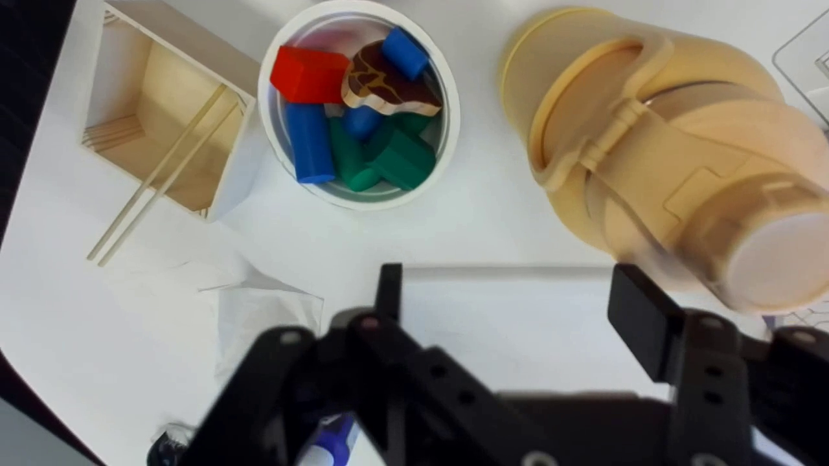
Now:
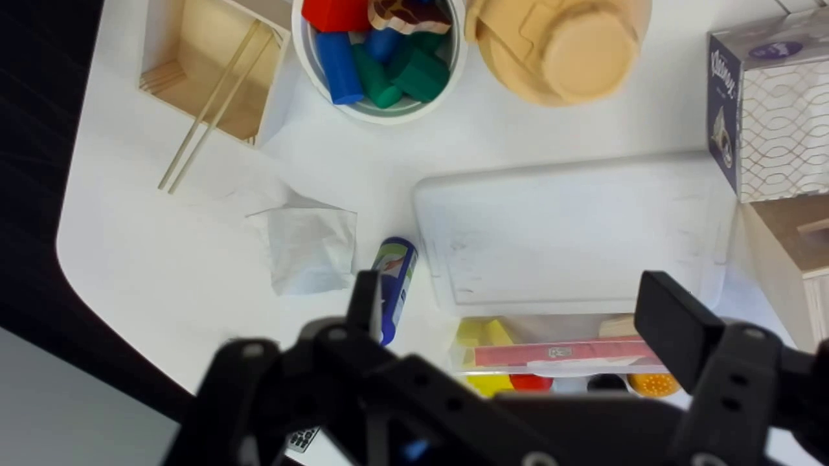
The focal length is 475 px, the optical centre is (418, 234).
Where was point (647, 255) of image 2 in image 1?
hidden
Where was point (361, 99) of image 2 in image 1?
[331, 180]
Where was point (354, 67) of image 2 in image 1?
[326, 144]
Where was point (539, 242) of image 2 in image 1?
[530, 354]
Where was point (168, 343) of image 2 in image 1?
[99, 422]
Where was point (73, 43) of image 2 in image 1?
hidden
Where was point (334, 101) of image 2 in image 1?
[299, 179]
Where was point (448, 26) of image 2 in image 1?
[438, 108]
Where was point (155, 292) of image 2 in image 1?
[90, 363]
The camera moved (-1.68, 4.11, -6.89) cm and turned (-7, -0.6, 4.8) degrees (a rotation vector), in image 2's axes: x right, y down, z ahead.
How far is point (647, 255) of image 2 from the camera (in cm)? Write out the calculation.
Match in image 1: hidden, so can't triangulate
Depth ≈ 52.9 cm
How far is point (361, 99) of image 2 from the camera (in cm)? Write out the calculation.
Match in image 1: (331, 180)
Lens distortion: small
Without the rotation = (331, 180) rotated by (7, 0.6, -4.8) degrees = (328, 128)
Shift in x = 328 - 361 = -33 px
Pixels from centre = 328 - 418 = -90 px
Depth = (focal length * move right - pixels from centre * move ahead) / shift = (475 * (-1.68) - (-90) * (-6.89)) / (-33) = (-798 - 620.1) / (-33) = -1418.1 / (-33) = 43.0 cm
